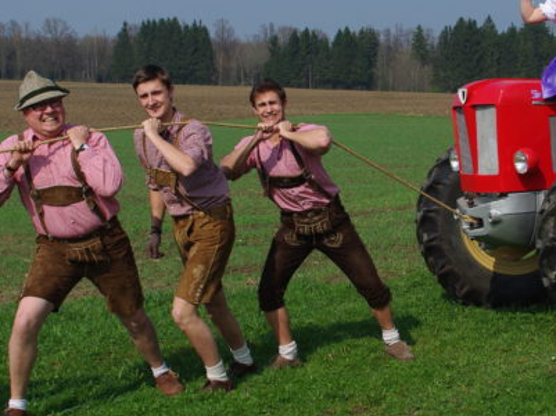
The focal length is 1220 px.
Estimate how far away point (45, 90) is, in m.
5.65
